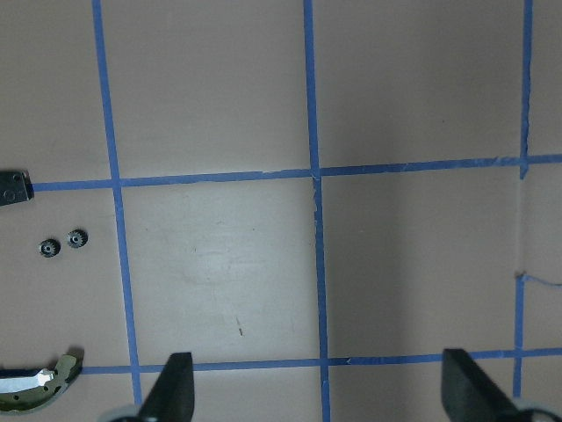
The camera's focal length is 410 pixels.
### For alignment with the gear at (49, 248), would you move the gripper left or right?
Left.

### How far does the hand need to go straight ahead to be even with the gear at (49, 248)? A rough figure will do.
33 cm.

